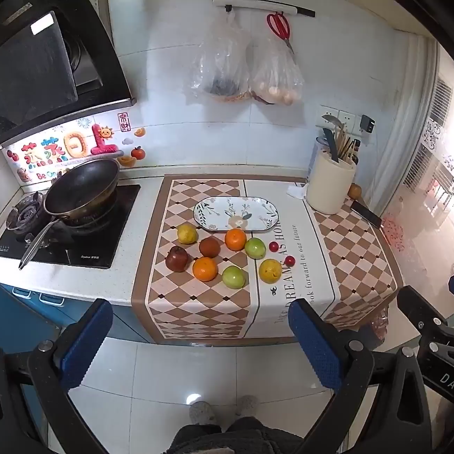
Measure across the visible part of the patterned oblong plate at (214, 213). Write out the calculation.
Real size: about 28.1 cm
Opposite edges: (193, 213), (278, 213)
Apparent size = 278 - 193 = 85 px
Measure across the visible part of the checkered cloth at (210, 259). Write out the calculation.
Real size: about 26.8 cm
Opposite edges: (155, 259), (248, 259)
Apparent size = 248 - 155 = 93 px
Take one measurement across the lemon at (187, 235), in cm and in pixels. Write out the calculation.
Real size: about 6.2 cm
Opposite edges: (186, 223), (188, 244)
Apparent size = sqrt((188 - 186)^2 + (244 - 223)^2) = 21 px
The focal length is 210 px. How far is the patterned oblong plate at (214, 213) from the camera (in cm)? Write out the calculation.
Distance = focal length * real size / apparent size = 210 * 28.1 / 85 = 69.4 cm
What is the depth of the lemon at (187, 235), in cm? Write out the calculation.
Distance = focal length * real size / apparent size = 210 * 6.2 / 21 = 62.0 cm
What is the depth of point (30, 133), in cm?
59.5
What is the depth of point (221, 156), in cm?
82.1
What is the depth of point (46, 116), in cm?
54.5
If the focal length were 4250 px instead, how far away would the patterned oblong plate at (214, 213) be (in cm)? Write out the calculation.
Distance = focal length * real size / apparent size = 4250 * 28.1 / 85 = 1405.0 cm
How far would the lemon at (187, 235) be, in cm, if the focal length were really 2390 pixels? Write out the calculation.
Distance = focal length * real size / apparent size = 2390 * 6.2 / 21 = 705.6 cm
